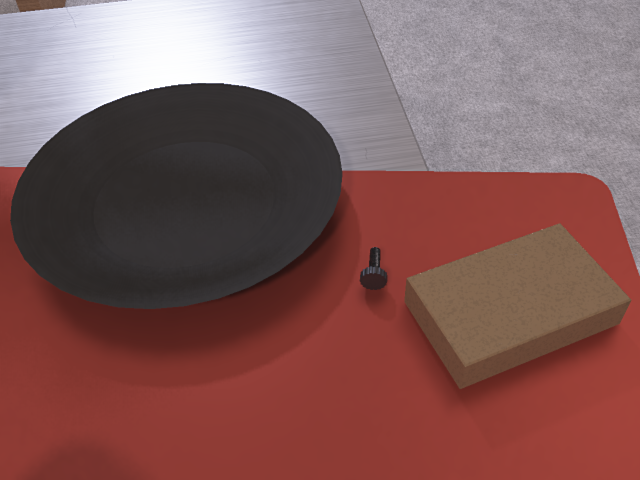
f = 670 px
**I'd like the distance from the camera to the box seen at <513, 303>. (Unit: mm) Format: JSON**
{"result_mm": 323}

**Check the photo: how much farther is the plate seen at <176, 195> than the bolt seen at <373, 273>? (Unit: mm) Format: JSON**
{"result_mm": 59}

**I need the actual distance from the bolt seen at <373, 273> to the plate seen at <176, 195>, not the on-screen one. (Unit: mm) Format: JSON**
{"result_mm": 136}

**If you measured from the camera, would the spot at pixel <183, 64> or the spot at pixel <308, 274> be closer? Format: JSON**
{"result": "spot at pixel <308, 274>"}

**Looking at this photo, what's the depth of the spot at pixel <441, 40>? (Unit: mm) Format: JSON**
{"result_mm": 2029}

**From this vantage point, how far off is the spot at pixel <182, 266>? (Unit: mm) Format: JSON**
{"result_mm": 369}

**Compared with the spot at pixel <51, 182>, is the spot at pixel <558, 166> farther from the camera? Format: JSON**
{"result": true}

